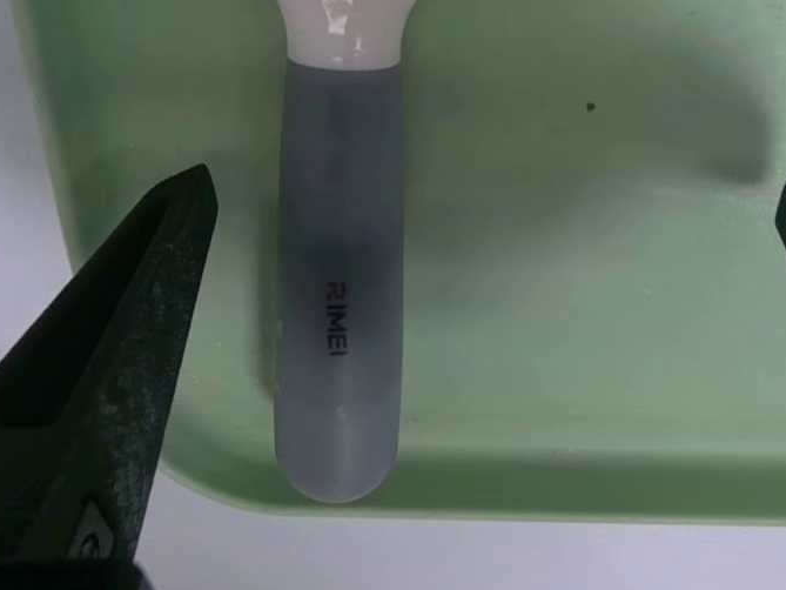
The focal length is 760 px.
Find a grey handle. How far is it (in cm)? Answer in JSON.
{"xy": [340, 123], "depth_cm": 11.5}
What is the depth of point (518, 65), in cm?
12.6
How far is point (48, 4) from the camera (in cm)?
12.2
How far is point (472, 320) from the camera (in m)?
0.15
